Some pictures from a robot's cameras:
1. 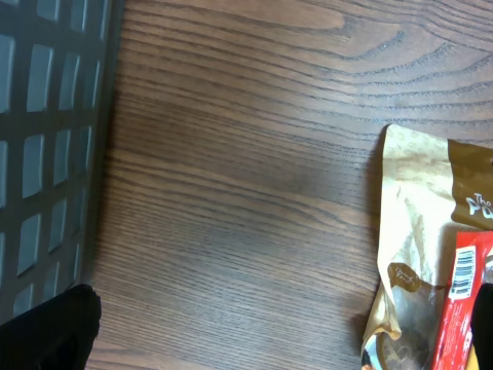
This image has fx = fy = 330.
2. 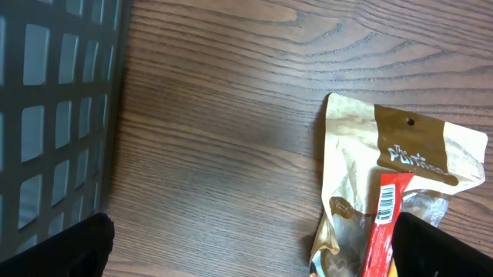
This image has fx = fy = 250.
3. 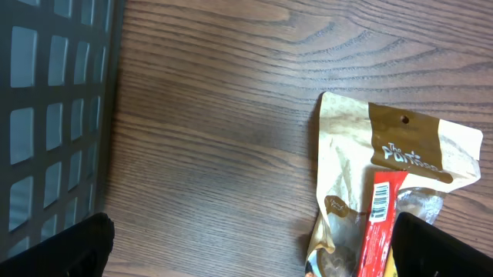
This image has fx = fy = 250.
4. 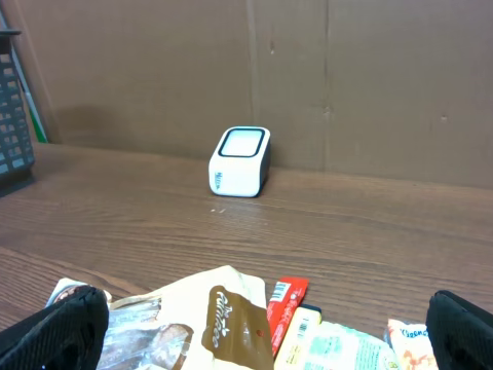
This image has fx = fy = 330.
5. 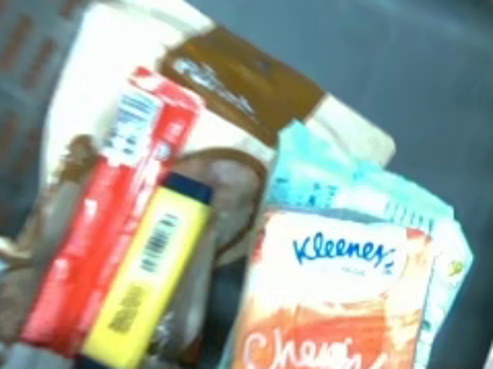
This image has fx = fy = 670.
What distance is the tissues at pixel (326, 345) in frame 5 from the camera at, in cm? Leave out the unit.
19.3
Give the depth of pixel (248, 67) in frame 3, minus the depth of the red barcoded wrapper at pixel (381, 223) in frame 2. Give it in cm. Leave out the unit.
13.9
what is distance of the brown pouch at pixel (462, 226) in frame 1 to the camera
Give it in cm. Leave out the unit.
18.9
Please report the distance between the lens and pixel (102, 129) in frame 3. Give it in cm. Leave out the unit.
21.7
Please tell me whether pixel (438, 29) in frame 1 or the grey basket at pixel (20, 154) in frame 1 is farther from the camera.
pixel (438, 29) in frame 1
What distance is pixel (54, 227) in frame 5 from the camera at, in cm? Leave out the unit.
30.8
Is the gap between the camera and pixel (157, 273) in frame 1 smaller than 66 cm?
Yep
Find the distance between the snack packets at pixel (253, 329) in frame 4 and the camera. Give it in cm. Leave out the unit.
28.6
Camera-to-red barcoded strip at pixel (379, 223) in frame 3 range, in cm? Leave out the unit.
9.1
